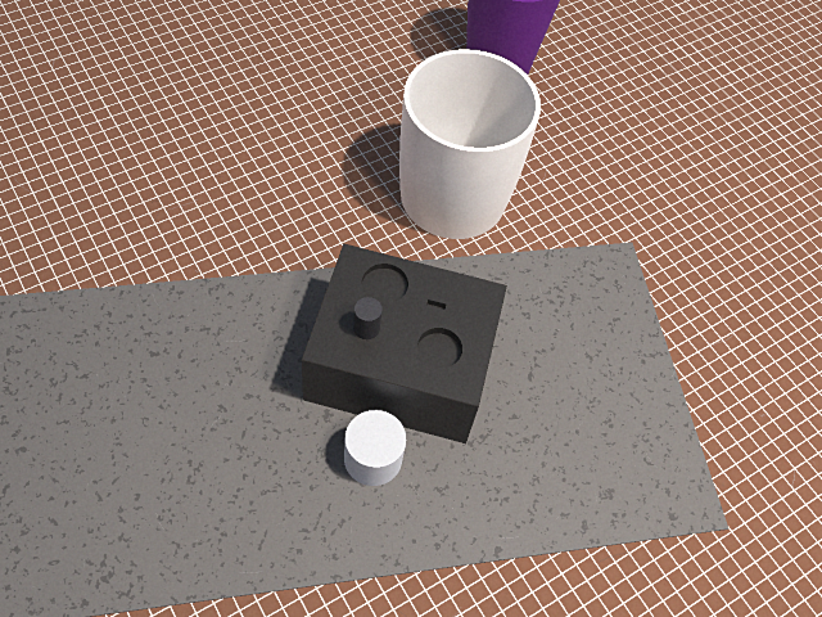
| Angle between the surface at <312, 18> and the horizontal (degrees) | 0 degrees |
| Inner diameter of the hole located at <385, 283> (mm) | 31 millimeters |
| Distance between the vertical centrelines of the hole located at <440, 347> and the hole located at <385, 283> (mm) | 59 millimeters |
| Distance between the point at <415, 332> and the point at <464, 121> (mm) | 207 millimeters |
